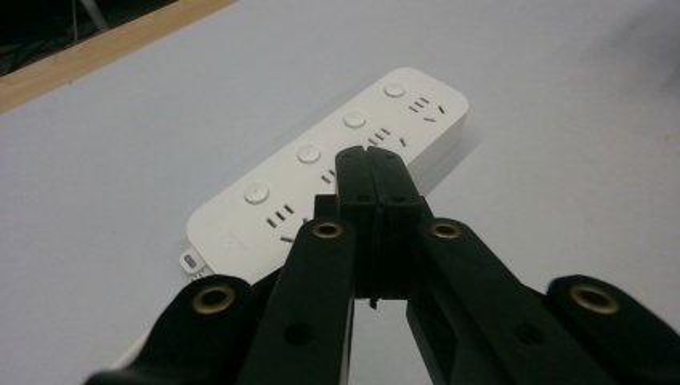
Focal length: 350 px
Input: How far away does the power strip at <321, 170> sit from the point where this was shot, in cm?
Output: 21.7 centimeters.
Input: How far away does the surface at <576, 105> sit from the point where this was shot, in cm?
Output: 28.4 centimeters.
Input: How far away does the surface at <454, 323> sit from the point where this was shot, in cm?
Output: 6.0 centimeters.
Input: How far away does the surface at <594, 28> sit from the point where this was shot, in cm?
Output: 34.4 centimeters.
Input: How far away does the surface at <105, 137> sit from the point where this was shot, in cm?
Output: 28.5 centimeters.
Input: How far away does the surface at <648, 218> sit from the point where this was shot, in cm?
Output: 22.3 centimeters.
